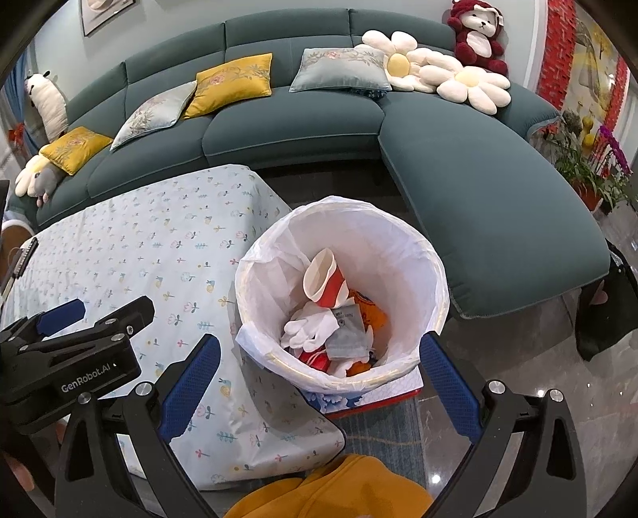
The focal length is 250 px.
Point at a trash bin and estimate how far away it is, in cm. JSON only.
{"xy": [386, 259], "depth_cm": 38.6}
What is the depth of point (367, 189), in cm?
109.4
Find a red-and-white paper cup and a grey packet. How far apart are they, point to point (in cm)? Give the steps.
Red-and-white paper cup: at (324, 283), depth ≈ 36.7 cm
Grey packet: at (346, 344), depth ≈ 38.9 cm
Gap in the image plane ≈ 10.9 cm
Depth gap = 38.9 − 36.7 = 2.2 cm
Total distance = √(gap in the image plane² + depth gap²) = √(10.9² + 2.2²) = 11.1 cm
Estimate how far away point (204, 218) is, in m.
0.39
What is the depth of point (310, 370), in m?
0.22
